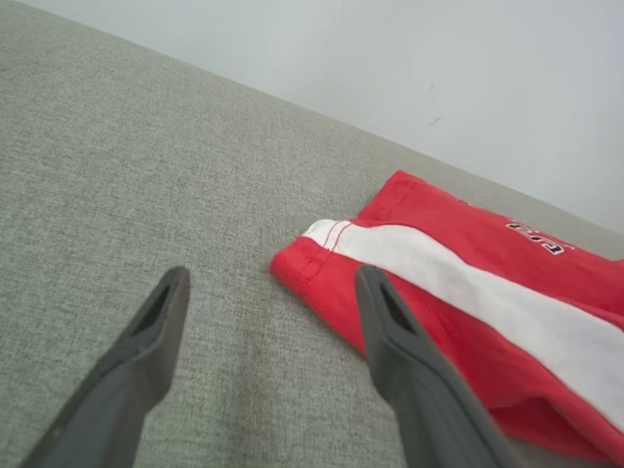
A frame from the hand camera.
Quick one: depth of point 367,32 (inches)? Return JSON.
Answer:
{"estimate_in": 20.9}
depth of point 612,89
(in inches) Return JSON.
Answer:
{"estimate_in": 24.1}
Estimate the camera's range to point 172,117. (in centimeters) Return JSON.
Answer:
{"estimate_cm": 25.0}
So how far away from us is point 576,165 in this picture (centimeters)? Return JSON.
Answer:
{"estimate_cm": 66.8}
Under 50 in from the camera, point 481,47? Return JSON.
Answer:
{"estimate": true}
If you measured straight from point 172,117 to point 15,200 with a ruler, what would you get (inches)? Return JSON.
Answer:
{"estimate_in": 4.7}
